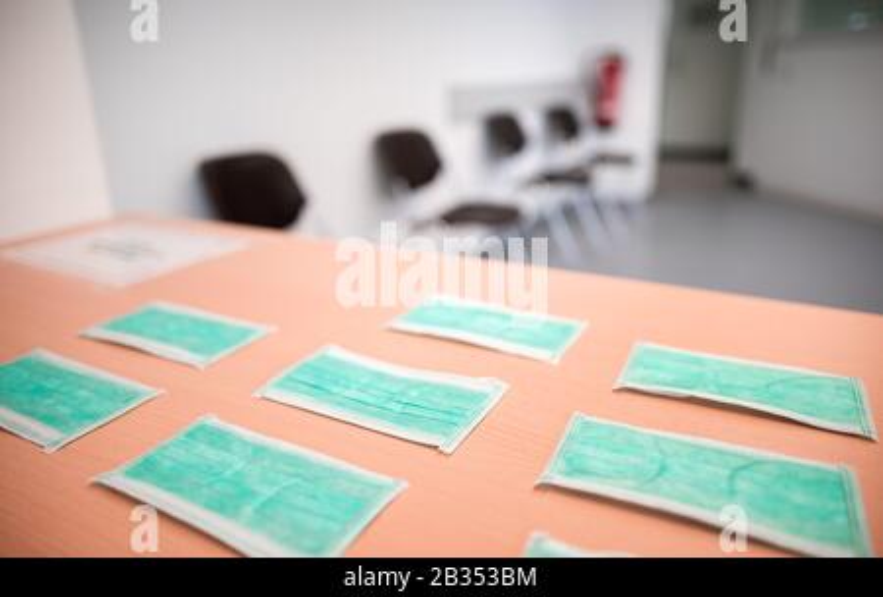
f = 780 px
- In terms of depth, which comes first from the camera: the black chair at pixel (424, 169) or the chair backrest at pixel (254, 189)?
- the chair backrest
